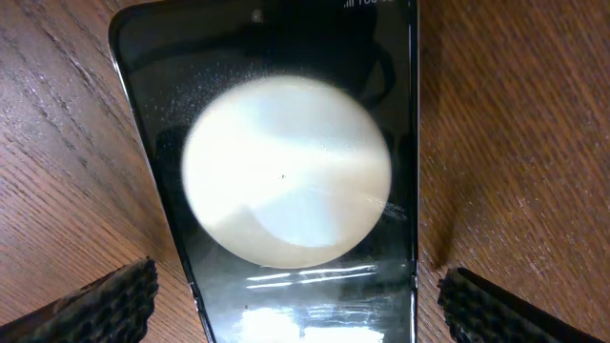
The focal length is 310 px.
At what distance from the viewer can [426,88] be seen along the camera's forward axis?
0.083m

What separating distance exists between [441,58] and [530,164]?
0.042m

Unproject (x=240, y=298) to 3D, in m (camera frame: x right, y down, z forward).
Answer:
(-0.022, 0.043, 0.105)

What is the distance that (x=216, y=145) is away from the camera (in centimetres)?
8.5

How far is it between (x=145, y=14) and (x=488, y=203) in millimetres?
110

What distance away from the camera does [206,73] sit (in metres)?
0.081

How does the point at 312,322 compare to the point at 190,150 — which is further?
the point at 312,322

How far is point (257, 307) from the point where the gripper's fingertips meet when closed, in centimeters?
2.3

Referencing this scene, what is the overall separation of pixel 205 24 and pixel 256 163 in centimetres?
3.8

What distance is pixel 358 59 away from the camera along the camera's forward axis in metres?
0.078

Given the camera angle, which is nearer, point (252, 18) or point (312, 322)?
point (252, 18)

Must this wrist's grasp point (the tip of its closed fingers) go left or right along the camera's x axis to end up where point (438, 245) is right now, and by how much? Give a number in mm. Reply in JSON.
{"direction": "right", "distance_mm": 44}

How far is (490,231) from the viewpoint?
98 mm

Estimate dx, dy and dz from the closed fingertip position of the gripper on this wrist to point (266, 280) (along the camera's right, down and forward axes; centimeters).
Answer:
(-1.2, 0.2, 0.7)

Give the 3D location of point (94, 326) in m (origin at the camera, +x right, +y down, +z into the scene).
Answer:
(-0.048, 0.035, 0.070)

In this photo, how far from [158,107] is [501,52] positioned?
9.2 centimetres

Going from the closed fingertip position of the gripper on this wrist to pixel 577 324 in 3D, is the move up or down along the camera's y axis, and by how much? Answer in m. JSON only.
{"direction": "down", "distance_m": 0.022}

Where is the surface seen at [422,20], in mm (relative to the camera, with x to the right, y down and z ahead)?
(29, -38, 77)

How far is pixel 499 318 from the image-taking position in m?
0.073

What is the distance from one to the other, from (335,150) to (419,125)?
0.025 metres

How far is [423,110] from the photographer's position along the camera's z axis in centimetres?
8.5

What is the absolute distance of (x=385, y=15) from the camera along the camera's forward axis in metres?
0.075

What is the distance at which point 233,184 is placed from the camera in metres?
0.089
